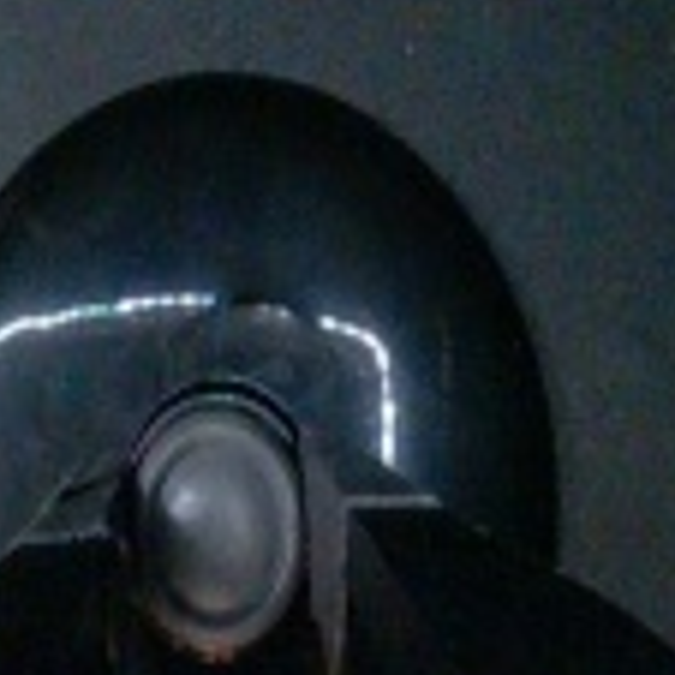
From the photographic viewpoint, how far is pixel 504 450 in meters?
0.16

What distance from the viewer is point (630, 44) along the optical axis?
0.18 m

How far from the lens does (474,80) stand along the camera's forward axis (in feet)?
0.57

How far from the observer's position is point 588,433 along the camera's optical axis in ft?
0.57

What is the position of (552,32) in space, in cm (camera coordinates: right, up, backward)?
(3.7, 4.0, -17.6)

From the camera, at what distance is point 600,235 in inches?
6.93

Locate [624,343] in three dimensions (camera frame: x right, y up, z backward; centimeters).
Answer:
(4.9, -0.1, -17.6)

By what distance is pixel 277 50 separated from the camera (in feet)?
0.56

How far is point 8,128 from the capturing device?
16.5 centimetres

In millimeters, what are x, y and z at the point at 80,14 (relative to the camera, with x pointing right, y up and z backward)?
(-46, 44, -167)

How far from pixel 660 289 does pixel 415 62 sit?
0.05 metres

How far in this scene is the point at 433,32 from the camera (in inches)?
6.86

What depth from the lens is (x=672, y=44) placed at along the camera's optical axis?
0.18 meters
